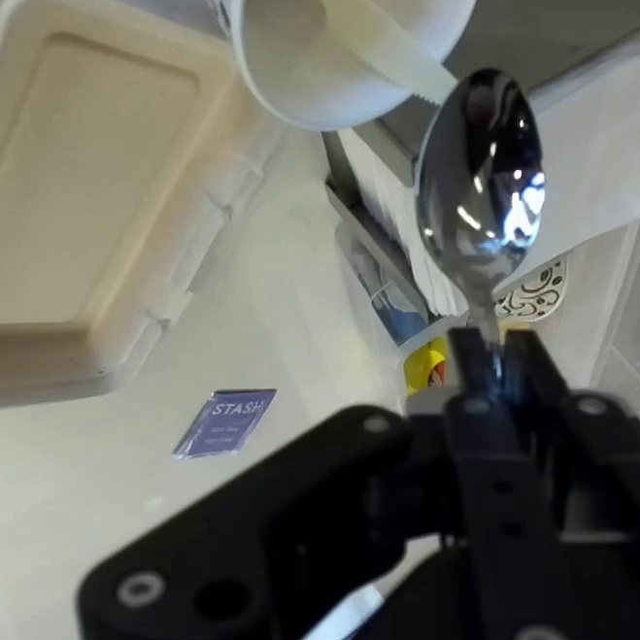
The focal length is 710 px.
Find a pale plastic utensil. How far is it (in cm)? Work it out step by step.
Position in the image: (383, 46)
Opposite edges: (343, 45), (379, 5)
Apparent size = √((379 - 343)² + (45 - 5)²) = 54 px
Physical size ≈ 1.8 cm
Depth = focal length × physical size / apparent size = 710 × 1.8 / 54 = 23.7 cm
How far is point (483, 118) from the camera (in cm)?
17.7
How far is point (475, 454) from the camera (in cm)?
10.5
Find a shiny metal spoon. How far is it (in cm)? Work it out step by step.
Position in the image: (479, 181)
Opposite edges: (415, 192), (545, 192)
Apparent size = 545 - 415 = 130 px
Physical size ≈ 3.3 cm
Depth = focal length × physical size / apparent size = 710 × 3.3 / 130 = 18.0 cm
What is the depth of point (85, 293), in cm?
40.3
